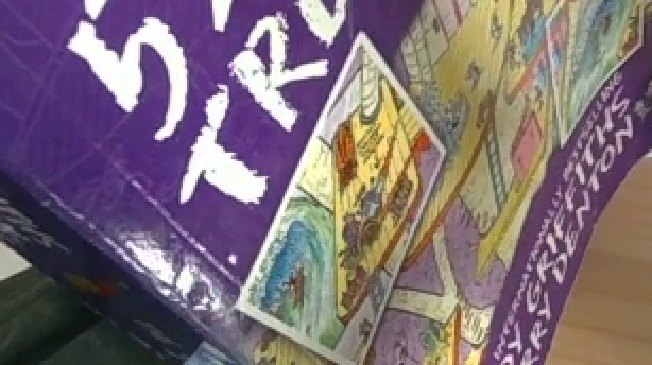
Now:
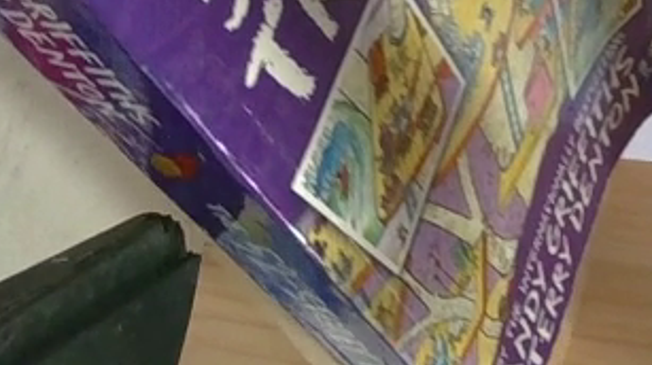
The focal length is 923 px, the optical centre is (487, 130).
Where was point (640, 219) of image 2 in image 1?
[638, 214]
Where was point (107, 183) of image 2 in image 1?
hidden
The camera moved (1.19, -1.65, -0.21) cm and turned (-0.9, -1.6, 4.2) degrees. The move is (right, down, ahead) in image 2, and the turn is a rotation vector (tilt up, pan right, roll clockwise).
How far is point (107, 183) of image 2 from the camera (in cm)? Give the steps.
In image 1: hidden, so can't triangulate
Depth ≈ 43.9 cm
